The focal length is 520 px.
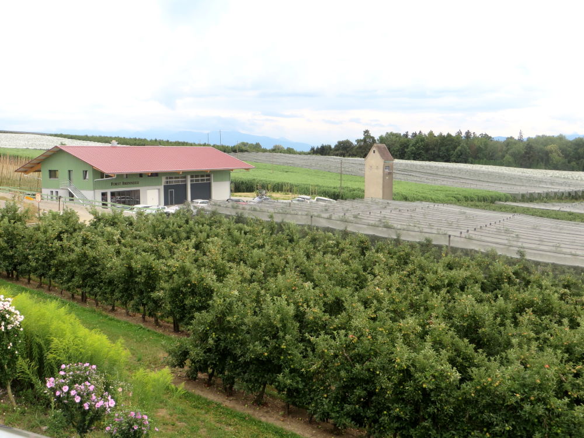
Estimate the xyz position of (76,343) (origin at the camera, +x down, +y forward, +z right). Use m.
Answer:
(2.25, 9.30, -3.89)

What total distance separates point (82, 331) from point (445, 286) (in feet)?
34.3

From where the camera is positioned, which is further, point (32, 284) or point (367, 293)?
point (32, 284)

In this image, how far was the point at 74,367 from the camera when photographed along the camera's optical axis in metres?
7.21

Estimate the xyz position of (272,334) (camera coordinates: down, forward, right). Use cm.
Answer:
(252, 1123, -43)

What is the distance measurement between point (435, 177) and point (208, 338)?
70.9m

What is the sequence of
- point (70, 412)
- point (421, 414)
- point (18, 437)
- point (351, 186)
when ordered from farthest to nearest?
point (351, 186), point (421, 414), point (70, 412), point (18, 437)

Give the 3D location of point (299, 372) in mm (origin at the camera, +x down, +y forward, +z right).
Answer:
(3223, 10812, 153)

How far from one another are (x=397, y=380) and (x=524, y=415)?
2115mm

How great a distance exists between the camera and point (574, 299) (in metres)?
14.4

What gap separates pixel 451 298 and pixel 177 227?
1435cm

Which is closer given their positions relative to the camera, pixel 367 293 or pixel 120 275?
pixel 367 293

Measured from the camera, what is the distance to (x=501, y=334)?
11766 millimetres

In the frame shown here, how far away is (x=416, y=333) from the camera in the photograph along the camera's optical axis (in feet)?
35.9

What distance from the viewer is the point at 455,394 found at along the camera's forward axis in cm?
899

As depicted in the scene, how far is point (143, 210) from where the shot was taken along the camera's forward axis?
29094 millimetres

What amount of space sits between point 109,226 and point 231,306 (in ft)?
47.0

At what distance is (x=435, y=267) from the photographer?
1694cm

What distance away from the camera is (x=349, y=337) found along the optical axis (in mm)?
10250

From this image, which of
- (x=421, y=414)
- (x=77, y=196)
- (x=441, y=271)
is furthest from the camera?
(x=77, y=196)

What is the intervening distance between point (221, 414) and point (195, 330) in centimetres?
211

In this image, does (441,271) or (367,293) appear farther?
(441,271)

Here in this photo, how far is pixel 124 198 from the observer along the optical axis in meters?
47.2
